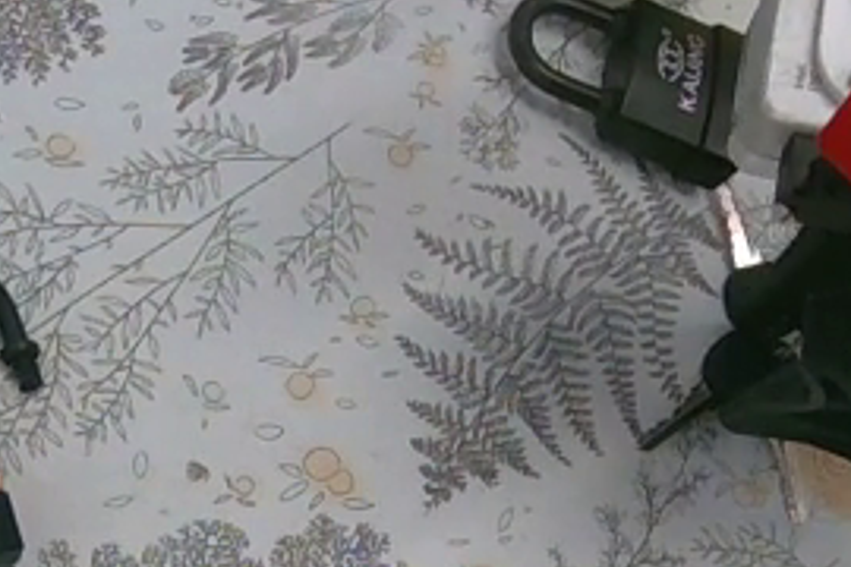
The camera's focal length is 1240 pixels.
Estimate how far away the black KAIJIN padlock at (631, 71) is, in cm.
43.6
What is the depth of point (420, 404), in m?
0.377
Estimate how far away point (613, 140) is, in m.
0.425
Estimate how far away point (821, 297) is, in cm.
30.6
